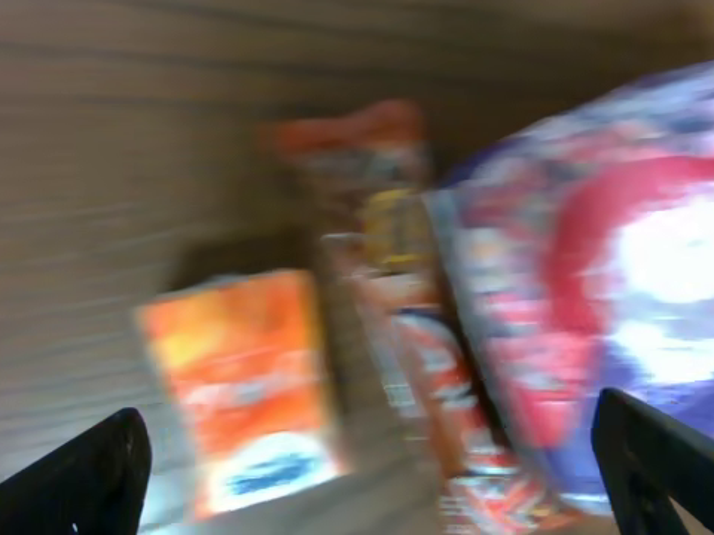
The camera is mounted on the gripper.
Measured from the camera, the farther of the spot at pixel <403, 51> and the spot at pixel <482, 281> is the spot at pixel <403, 51>.
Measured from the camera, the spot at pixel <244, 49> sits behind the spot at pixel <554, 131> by 0.03 meters.
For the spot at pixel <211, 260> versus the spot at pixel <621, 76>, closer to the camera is the spot at pixel <211, 260>.
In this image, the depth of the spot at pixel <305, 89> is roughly 0.18 meters.
